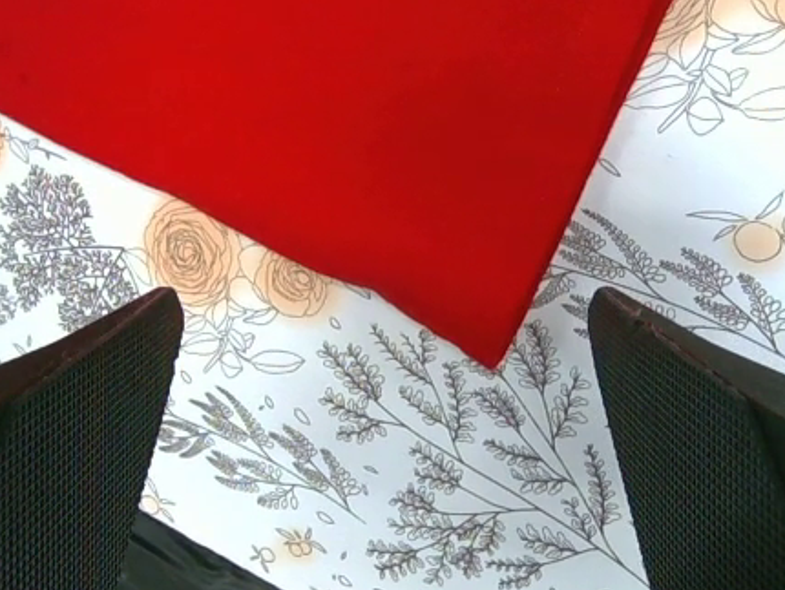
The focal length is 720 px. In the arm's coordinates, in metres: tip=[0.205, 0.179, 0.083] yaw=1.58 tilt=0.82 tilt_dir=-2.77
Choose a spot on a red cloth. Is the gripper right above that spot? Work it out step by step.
Red cloth: pixel (345, 4)
Spot straight below the gripper: (471, 250)
Error right in the picture ≈ -0.038 m
Error up in the picture ≈ 0.073 m
Picture right, in the arm's axes = (cos(yaw), sin(yaw)) = (cos(1.58), sin(1.58)) = (-0.009, 1.000)
Picture up, in the arm's axes = (-sin(yaw), cos(yaw)) = (-1.000, -0.009)
Move = error right × picture right + error up × picture up = -0.038 × (-0.009, 1.000) + 0.073 × (-1.000, -0.009) = (-0.073, -0.039) m
Goal = tip + move = (0.205, 0.179) + (-0.073, -0.039) = (0.132, 0.140) m
Distance to move = √((-0.073)² + (-0.039)²) = 0.083 m
Lined up (within 0.02 m)? 0.083 ≥ 0.02, so no
